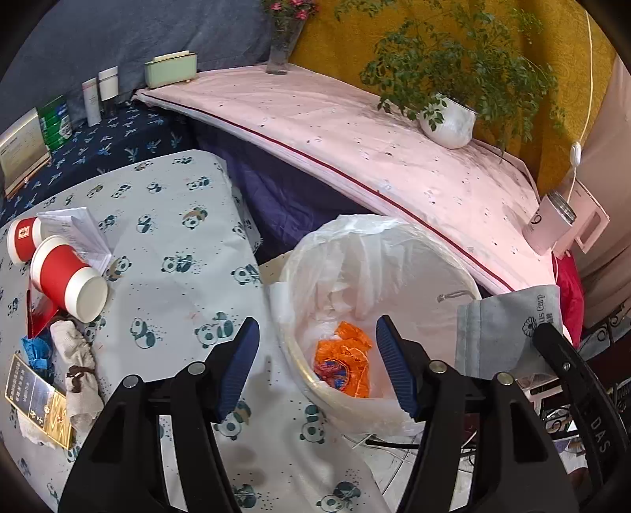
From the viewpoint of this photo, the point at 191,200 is 11.4 in away.
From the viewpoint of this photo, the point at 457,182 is 16.3 in away.
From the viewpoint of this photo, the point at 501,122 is 14.5 in away.
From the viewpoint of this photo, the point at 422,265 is 12.7 in away.
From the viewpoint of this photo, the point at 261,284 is 9.4 in away.
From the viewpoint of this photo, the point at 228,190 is 13.1 in away.
